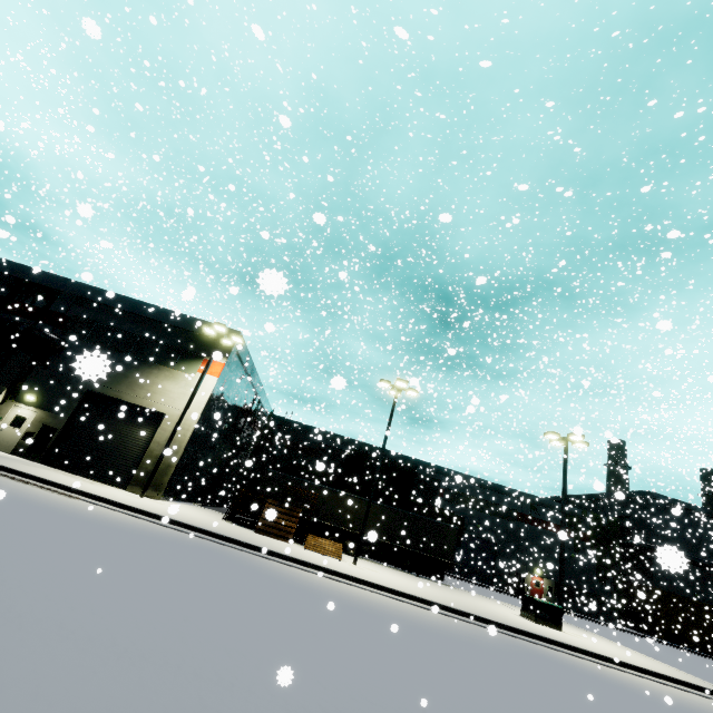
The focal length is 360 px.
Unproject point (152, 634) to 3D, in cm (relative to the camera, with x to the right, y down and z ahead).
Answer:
(-266, 361, 463)

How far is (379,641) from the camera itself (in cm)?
748

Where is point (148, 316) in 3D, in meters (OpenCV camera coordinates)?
(-13.73, -2.61, 23.56)

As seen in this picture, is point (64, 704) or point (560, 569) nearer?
point (64, 704)

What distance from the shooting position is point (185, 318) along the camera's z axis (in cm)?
2381

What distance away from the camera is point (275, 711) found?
3799mm

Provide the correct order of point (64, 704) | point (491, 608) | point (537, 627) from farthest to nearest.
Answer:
point (491, 608), point (537, 627), point (64, 704)

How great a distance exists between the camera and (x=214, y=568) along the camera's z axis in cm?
925

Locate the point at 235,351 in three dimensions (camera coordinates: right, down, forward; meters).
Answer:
(-8.19, -0.34, 24.14)

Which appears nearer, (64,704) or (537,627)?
(64,704)

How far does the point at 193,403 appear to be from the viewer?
21.7 m

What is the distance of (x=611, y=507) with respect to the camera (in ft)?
167

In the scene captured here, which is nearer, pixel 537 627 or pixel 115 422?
pixel 537 627

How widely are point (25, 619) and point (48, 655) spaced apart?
855 mm

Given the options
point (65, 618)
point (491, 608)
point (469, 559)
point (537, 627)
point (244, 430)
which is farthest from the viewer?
point (469, 559)

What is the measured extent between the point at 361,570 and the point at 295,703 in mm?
13413

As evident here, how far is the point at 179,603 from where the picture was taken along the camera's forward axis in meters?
6.06

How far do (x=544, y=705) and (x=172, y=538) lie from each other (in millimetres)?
10596

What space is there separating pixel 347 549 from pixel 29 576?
1954cm

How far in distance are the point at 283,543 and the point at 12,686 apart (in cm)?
1593

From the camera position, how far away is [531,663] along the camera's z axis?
9852mm

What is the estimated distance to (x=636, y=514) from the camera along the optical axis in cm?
4653

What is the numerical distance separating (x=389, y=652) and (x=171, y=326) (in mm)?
22569
